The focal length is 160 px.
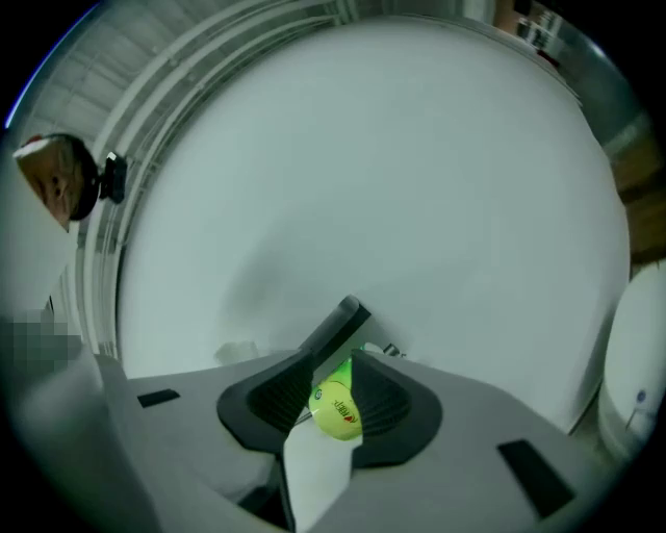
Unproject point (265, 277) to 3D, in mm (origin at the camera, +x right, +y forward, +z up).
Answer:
(-135, 299, -21)

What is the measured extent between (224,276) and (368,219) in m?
0.341

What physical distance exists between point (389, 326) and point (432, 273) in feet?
0.366

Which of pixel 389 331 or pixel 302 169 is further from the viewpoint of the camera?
pixel 302 169

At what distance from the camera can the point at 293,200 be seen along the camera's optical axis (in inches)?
11.82

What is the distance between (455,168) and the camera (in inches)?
9.05

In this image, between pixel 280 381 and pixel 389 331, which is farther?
pixel 389 331

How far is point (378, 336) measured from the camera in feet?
0.799

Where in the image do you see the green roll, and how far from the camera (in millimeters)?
(339, 407), 138 millimeters

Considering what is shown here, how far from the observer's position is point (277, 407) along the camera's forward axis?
6.6 cm

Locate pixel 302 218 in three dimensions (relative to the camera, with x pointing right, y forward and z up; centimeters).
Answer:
(-6.0, 29.2, 9.4)

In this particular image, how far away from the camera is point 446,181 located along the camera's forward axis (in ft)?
0.765

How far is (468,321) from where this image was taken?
0.208m

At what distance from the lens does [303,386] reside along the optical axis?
9.3 cm

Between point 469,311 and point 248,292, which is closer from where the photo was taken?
point 469,311

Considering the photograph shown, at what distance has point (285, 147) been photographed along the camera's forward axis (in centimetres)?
32.4

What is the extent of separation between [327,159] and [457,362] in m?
0.461

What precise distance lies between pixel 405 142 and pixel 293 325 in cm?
42.8
